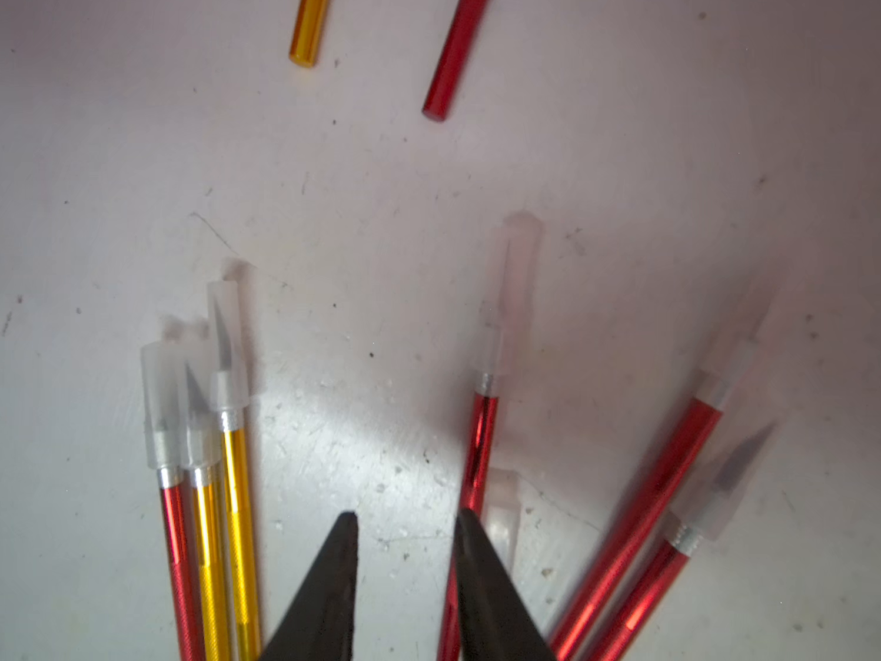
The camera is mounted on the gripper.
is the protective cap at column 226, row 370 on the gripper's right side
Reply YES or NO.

NO

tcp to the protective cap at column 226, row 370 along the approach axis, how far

about 5.1 cm

